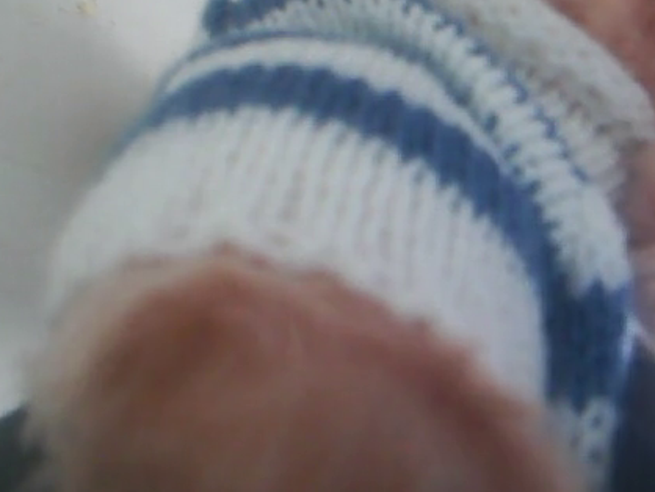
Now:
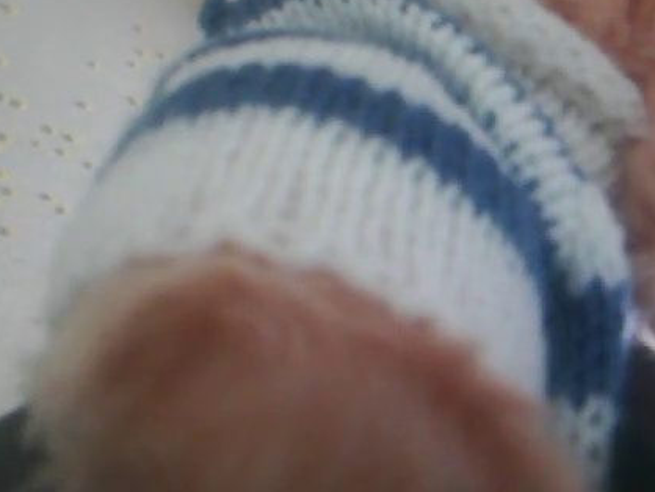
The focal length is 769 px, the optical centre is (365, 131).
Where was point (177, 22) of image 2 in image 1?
out of view
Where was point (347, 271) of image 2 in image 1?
moved
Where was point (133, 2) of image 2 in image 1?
out of view
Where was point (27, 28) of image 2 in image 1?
out of view
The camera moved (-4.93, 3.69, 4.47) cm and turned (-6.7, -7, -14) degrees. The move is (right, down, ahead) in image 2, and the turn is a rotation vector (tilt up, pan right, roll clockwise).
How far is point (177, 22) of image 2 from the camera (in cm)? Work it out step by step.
In image 1: out of view, so can't triangulate
Estimated depth ~ 21.0 cm
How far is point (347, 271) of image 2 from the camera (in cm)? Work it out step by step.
In image 1: it moved, so can't triangulate
Estimated depth ~ 6.7 cm
